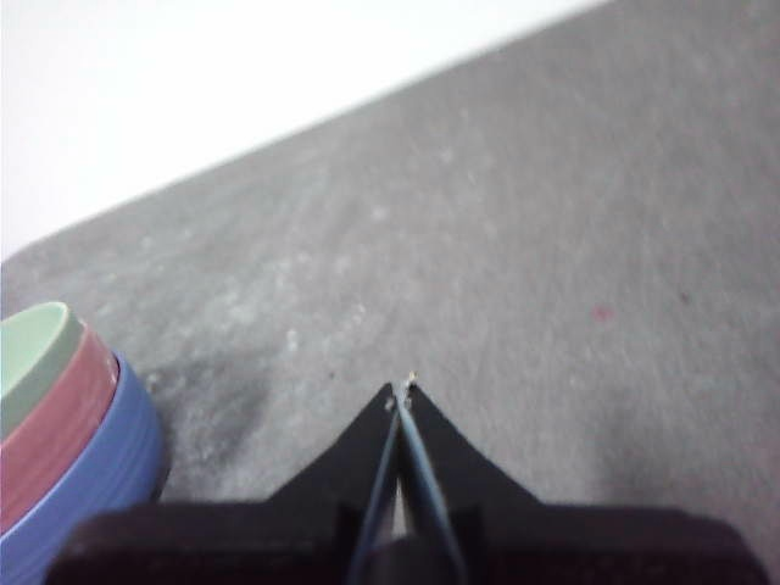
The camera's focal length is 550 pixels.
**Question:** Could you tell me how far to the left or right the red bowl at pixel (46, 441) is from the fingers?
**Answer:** Estimate: 15.3 centimeters to the left.

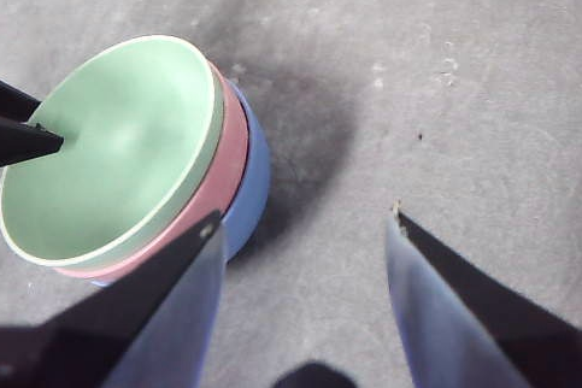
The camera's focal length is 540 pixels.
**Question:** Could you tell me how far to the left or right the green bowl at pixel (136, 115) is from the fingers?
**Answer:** Estimate: 11.8 centimeters to the left.

